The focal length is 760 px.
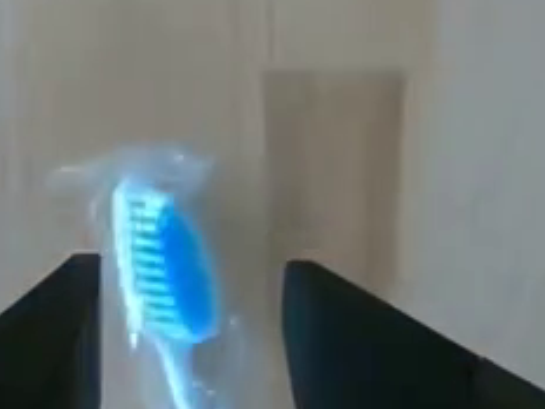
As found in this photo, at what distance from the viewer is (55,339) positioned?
76 millimetres

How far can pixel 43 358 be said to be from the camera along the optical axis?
71 millimetres

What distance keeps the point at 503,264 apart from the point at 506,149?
0.03 m

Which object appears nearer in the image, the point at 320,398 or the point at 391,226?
the point at 320,398

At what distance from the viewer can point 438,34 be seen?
6.97 inches

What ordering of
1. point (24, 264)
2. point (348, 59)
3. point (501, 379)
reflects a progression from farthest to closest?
point (348, 59), point (24, 264), point (501, 379)

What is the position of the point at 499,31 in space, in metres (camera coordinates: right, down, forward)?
(0.050, -0.039, 0.182)

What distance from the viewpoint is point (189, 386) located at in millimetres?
157

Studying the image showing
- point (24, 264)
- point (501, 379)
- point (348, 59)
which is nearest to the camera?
point (501, 379)

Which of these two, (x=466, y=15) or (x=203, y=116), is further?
(x=466, y=15)

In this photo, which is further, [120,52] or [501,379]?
[120,52]

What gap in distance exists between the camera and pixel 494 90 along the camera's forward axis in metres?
0.18

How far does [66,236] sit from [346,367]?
82 millimetres

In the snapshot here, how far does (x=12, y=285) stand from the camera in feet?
0.48

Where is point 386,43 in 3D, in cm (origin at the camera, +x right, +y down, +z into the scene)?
(2.4, -3.5, 17.3)

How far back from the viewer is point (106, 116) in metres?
0.15

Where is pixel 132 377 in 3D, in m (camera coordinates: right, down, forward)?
(-0.029, 0.035, 0.155)

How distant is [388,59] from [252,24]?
32 mm

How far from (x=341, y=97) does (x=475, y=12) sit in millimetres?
38

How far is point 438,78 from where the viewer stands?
0.581 ft

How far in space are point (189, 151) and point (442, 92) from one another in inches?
2.33

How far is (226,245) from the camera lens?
0.16 meters
